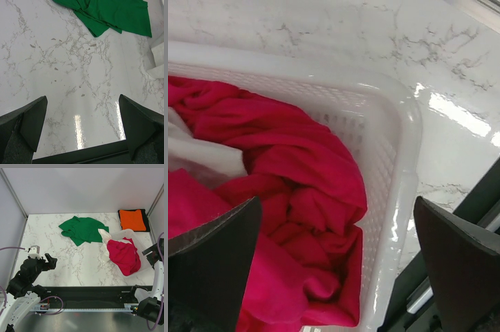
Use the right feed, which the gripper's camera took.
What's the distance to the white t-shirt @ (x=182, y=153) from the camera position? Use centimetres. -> 22.7 cm, roughly.
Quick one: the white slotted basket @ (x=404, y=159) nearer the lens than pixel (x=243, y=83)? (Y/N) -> Y
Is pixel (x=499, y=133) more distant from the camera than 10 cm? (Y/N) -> Y
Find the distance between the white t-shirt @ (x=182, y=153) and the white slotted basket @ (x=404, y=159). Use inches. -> 7.1 in or so.
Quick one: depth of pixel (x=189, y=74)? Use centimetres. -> It's roughly 24.2 cm from the lens.
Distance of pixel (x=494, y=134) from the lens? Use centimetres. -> Estimated at 25.9 cm.
